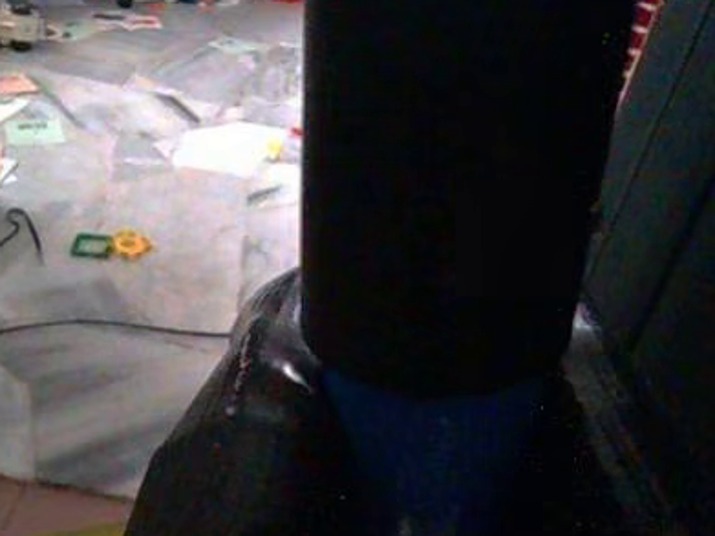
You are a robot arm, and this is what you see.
Question: From the camera's point of view, is the point at (503, 434) more than 10 cm away? Return a boolean.
Answer: false

Question: Could you estimate how far the point at (675, 116) is from the camera (centimeters)? Number only.
Answer: 65.7

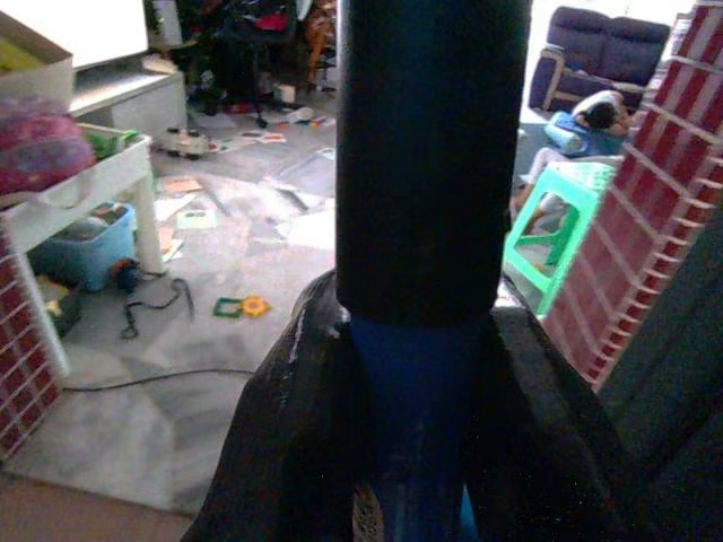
Question: From the camera's point of view, is the blue handle at pixel (412, 429) more than 2.8 cm away? Return a boolean.
Answer: true

Question: Could you estimate how far the point at (103, 148) is from the camera (centimeters)? Number only.
Answer: 105.5

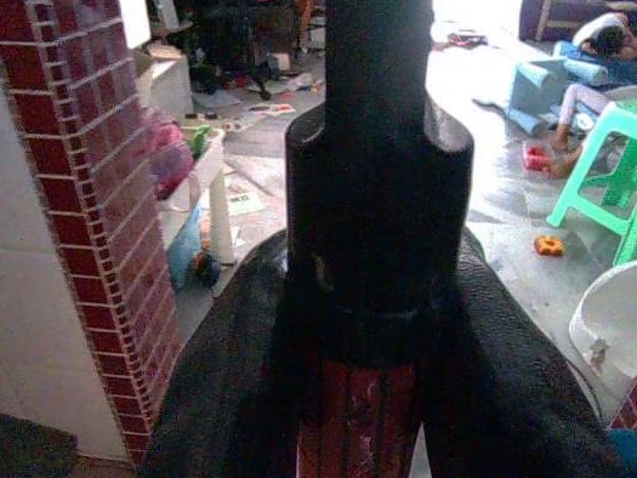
Question: From the camera's point of view, is the point at (92, 263) more than 41 cm away? Return a boolean.
Answer: true

Question: Could you estimate how far the point at (120, 403) is from the camera (centimeters)? Number only.
Answer: 79.6

